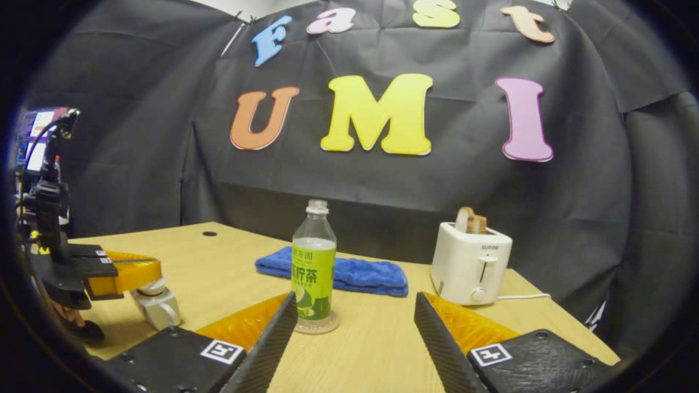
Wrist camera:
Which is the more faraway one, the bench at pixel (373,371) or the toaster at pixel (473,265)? I'd go with the toaster.
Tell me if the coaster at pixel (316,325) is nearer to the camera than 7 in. nope
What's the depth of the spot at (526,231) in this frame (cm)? 52.1 cm, roughly.
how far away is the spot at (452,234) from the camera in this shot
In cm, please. Roughly 44.0 cm.
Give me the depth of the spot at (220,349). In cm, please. Maybe 6.2 cm.
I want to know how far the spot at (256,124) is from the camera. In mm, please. Roughly 916 mm from the viewpoint.
